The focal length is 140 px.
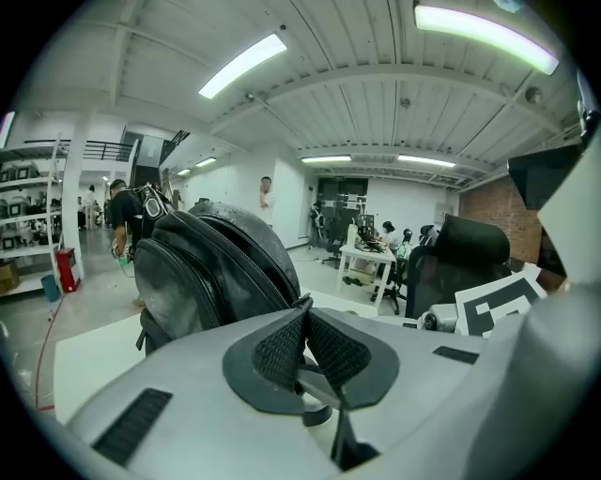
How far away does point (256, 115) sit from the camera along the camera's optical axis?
2.09 meters

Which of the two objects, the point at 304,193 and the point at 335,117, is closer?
the point at 335,117

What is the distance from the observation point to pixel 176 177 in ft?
14.12

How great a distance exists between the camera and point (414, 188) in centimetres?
340.7

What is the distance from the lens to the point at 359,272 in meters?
2.44

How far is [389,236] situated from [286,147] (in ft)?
11.00

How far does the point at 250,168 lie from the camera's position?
11.246 feet

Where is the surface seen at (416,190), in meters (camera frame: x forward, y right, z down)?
(3.390, 3.301, -1.443)

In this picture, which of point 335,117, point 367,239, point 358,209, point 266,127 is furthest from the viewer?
point 358,209

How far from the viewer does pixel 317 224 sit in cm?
478.4

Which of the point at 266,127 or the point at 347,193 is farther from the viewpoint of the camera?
the point at 347,193

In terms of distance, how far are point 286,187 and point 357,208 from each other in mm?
2360

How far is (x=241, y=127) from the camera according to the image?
7.947ft

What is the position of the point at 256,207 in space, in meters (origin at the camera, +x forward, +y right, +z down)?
(3.410, -1.166, -0.810)

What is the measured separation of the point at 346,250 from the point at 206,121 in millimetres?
3671

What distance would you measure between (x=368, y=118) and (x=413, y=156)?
1157mm

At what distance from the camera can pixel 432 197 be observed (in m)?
3.18

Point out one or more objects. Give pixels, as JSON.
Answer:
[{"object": "bag", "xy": [206, 273]}]
